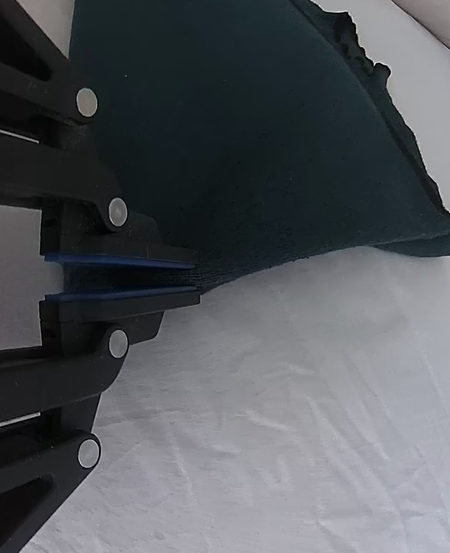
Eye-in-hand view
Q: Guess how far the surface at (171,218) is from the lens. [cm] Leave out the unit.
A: 14.2
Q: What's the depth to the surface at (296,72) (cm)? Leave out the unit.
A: 20.3
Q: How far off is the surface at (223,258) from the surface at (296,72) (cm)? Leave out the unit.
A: 14.7
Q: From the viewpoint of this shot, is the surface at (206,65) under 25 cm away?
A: Yes
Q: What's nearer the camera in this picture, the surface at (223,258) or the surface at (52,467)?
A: surface at (52,467)
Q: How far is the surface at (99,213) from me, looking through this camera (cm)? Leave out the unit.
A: 7.4
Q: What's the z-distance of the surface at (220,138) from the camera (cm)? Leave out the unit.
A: 16.5
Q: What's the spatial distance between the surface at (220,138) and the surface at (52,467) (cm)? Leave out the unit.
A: 15.3
